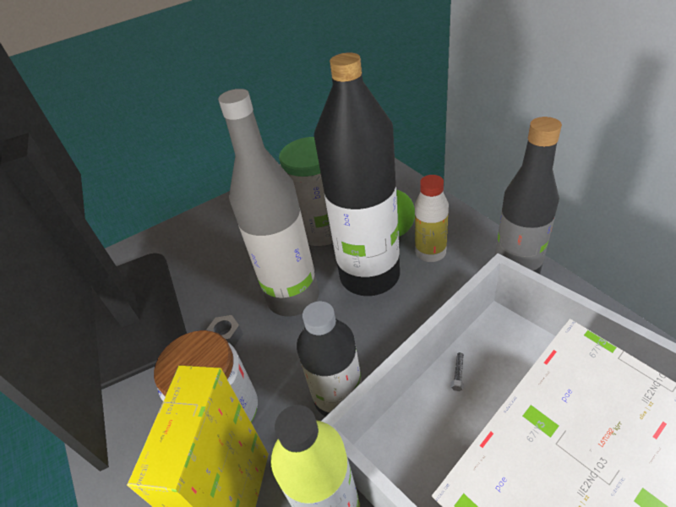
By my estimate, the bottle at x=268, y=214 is 51.6 cm from the camera.
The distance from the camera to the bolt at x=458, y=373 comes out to 53.3 cm.
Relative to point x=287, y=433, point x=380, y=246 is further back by 25.5 cm.
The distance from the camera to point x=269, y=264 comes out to 56.9 cm.
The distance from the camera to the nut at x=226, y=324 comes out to 63.1 cm.
